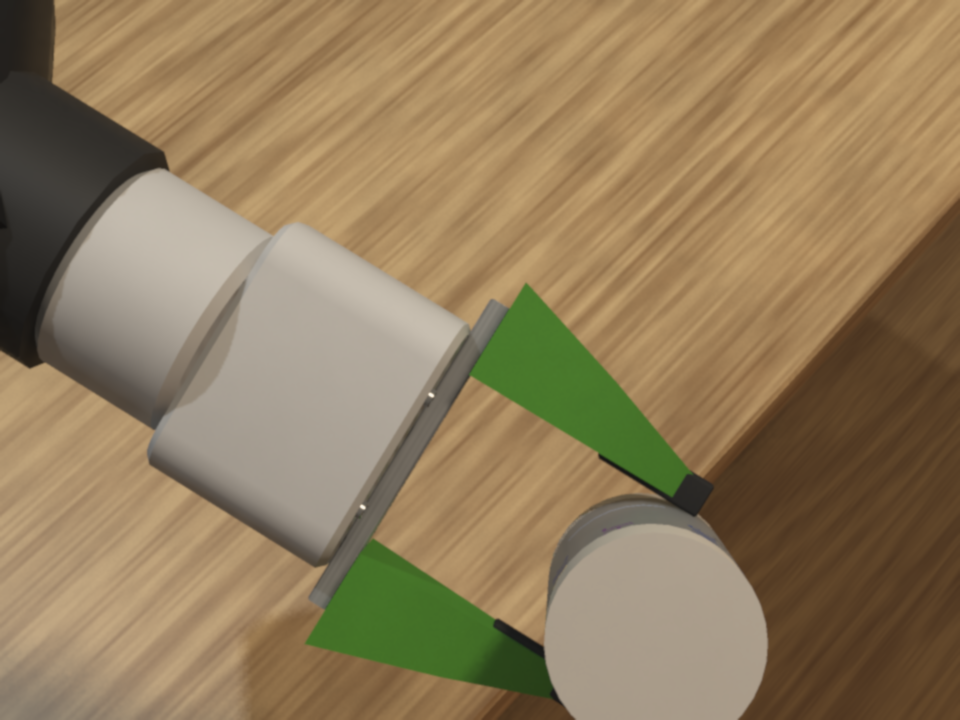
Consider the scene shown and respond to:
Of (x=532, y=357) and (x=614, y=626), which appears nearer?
(x=614, y=626)

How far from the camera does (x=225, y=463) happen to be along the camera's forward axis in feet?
1.32

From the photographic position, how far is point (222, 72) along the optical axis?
2.722 feet

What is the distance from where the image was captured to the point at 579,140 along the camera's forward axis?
80.3 cm

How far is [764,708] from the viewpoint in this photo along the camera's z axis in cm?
129.9

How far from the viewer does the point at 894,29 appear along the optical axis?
32.97 inches

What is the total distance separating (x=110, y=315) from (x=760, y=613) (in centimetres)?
17.5

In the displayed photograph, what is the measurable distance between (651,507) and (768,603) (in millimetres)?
975

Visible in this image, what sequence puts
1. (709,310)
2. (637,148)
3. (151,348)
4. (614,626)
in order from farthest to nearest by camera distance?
(637,148), (709,310), (151,348), (614,626)

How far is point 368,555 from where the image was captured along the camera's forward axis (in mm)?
411

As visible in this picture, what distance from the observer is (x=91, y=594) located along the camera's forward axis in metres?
0.68

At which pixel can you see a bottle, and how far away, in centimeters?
(650, 617), 36.0 centimeters

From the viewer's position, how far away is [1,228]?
39.0 centimetres

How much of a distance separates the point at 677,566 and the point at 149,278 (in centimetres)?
14.9

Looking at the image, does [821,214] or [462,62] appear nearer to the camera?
[821,214]

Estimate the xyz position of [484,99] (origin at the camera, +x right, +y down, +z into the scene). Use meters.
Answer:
(0.002, -0.136, 0.818)

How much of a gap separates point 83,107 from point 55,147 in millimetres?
26

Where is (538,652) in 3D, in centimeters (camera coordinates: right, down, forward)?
(1.6, 7.8, 41.6)
